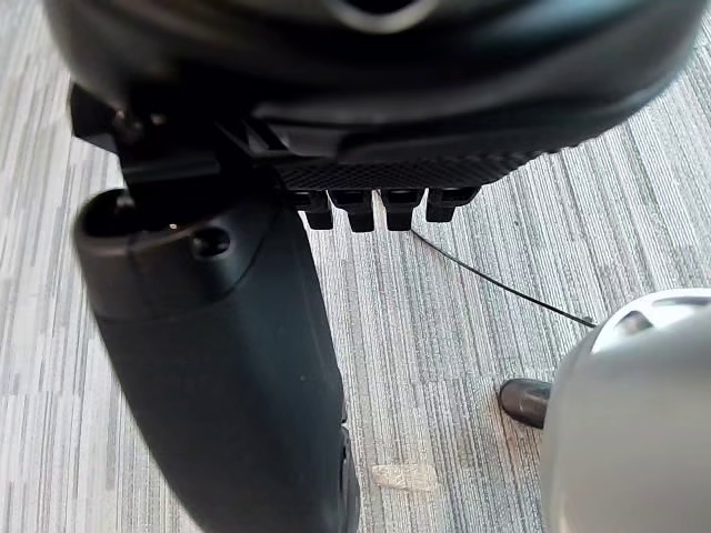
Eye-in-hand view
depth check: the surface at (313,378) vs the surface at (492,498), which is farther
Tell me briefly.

I think the surface at (492,498).

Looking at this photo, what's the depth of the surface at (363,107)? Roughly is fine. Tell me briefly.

The camera is 50 millimetres from the surface at (363,107).

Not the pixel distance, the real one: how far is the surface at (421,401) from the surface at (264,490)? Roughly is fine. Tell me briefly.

They're about 566 millimetres apart.

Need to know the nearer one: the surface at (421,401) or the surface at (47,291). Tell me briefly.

The surface at (421,401) is closer.

